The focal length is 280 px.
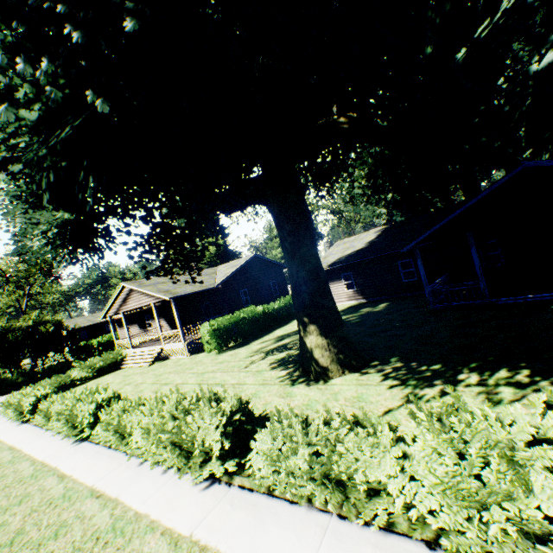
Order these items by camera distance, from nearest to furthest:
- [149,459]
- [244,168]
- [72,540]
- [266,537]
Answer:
[266,537]
[72,540]
[149,459]
[244,168]

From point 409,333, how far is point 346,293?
12135 mm

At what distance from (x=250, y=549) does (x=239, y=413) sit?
252cm

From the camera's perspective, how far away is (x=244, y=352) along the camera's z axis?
16.8 m

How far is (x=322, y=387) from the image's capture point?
925 cm

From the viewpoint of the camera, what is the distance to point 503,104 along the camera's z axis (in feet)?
16.1

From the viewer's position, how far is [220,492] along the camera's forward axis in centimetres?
557

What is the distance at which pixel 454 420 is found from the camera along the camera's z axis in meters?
4.15

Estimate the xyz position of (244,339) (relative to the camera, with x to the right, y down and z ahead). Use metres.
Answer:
(-2.30, 4.56, 20.14)

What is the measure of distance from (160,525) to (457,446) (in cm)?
533

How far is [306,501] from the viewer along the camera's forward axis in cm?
478

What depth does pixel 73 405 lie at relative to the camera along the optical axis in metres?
11.5

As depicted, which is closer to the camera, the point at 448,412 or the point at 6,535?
the point at 448,412

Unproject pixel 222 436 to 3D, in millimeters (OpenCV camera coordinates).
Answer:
(-1198, 3555, 6133)

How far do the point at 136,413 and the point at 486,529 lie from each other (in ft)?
29.0

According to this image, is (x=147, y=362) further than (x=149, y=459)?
Yes

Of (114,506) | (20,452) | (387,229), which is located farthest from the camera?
(387,229)

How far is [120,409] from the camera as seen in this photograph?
9203 millimetres

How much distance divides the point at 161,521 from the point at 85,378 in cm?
2047

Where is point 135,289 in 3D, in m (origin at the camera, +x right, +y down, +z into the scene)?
(-11.49, 1.09, 22.48)

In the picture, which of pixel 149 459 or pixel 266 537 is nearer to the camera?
pixel 266 537

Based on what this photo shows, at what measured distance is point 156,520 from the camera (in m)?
5.27

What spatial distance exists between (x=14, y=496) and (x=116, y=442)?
2.49 meters
